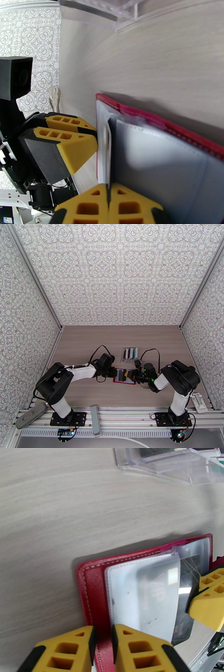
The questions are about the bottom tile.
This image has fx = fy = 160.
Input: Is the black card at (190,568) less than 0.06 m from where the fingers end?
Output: No.
